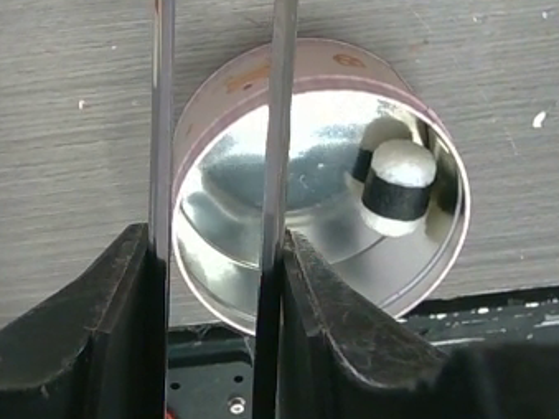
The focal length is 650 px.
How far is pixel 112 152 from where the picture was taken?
32.8 centimetres

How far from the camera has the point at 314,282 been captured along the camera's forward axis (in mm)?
110

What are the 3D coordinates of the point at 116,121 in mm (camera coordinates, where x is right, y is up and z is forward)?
(-83, 45, 319)

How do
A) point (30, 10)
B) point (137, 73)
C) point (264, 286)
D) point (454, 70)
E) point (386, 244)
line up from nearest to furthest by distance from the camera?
point (264, 286), point (30, 10), point (137, 73), point (454, 70), point (386, 244)

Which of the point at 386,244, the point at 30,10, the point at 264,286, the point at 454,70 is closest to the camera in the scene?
the point at 264,286

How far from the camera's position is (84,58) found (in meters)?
0.300

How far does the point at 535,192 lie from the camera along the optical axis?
1.236ft

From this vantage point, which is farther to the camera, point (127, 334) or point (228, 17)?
point (228, 17)

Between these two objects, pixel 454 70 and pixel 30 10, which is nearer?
pixel 30 10

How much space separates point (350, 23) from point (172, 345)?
0.729 ft

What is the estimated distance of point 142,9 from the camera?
0.291 meters

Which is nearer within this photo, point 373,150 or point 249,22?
point 249,22

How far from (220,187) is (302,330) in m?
0.259

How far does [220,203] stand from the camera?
35.0 cm

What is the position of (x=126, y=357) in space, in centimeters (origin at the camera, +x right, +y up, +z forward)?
(-1.8, -1.8, 7.7)

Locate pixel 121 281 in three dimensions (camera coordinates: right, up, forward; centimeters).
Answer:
(-2.6, -1.2, 10.6)

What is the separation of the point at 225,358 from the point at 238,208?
111 mm

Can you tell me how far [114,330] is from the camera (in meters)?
0.087

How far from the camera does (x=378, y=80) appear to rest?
0.276m

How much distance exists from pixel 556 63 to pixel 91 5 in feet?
0.762

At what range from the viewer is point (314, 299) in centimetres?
10.2

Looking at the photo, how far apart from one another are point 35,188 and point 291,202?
5.41 inches

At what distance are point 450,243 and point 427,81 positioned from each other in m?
0.082
